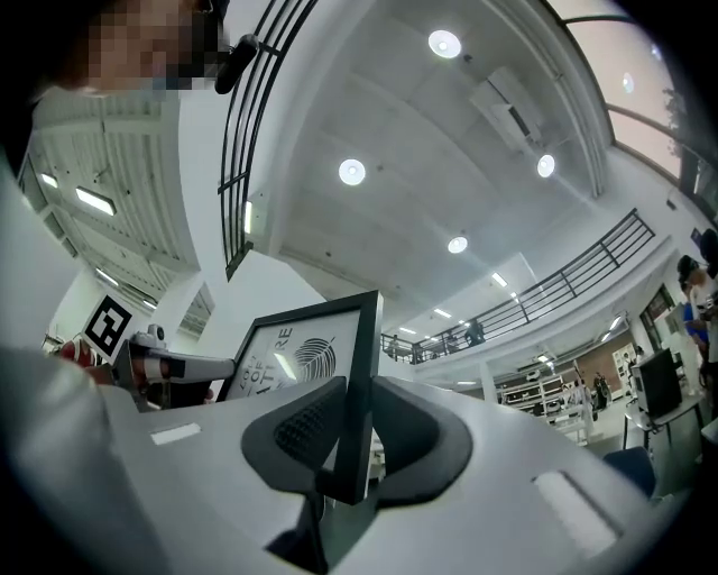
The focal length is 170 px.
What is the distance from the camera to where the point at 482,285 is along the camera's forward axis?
5.599m

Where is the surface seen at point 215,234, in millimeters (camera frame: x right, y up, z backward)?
(-1540, 585, -1454)

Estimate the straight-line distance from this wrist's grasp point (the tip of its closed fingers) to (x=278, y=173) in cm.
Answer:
388.1

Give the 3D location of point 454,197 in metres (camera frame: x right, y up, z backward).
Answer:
(2.532, 2.418, -3.807)

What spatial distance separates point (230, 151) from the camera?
1182mm

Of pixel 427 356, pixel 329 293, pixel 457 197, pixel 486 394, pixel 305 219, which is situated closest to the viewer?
pixel 486 394

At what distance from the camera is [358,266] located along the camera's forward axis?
6198 mm

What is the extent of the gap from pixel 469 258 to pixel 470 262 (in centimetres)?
11.9

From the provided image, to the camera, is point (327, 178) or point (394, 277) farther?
point (394, 277)

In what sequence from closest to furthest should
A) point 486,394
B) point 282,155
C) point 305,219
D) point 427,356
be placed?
point 282,155, point 486,394, point 305,219, point 427,356

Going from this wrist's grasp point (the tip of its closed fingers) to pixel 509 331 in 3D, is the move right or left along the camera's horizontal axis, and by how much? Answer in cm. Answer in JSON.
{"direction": "right", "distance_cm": 350.5}

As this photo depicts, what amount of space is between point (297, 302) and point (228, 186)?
201.3 centimetres

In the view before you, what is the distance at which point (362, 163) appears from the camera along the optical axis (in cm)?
351.4

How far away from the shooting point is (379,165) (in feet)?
11.469

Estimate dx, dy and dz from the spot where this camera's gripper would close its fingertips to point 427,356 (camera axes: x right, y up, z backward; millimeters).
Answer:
(2529, -2440, -5598)

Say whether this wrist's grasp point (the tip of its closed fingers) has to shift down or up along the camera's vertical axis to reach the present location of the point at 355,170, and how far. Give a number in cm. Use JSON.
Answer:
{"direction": "up", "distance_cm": 223.5}

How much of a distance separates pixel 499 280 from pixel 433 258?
110.10 inches

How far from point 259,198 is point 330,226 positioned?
218.1 cm

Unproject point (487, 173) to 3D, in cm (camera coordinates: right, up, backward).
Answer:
(317.5, 284.7, -310.5)

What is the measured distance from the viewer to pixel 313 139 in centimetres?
306.2

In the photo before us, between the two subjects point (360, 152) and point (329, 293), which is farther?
point (329, 293)

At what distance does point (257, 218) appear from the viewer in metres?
4.439

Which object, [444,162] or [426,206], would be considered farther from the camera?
[426,206]

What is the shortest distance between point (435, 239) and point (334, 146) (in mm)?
3836

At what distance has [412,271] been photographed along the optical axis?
6058mm

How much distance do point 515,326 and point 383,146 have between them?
5.500 metres

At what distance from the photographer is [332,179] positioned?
3.825 metres
